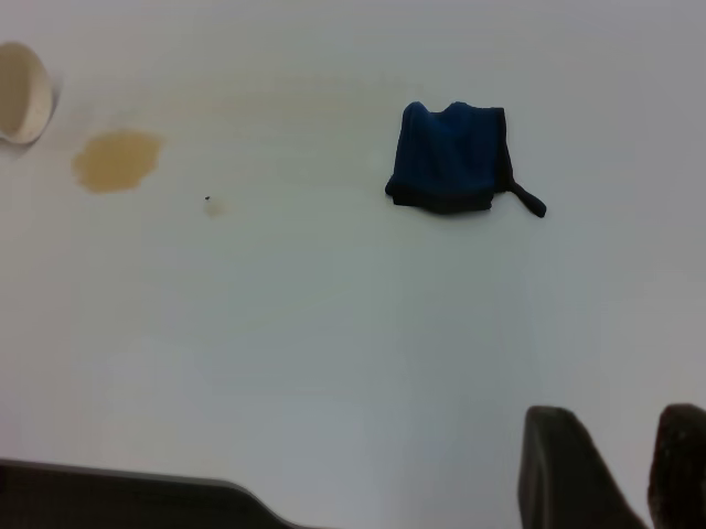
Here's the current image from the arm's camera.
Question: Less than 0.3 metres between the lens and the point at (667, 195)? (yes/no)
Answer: No

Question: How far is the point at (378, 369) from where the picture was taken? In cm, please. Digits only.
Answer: 50.3

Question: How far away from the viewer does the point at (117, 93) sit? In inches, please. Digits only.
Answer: 26.6

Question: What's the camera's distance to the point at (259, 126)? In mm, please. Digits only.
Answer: 646

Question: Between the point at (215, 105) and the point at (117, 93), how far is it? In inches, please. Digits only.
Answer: 4.0

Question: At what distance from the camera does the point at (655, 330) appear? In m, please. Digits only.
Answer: 0.515

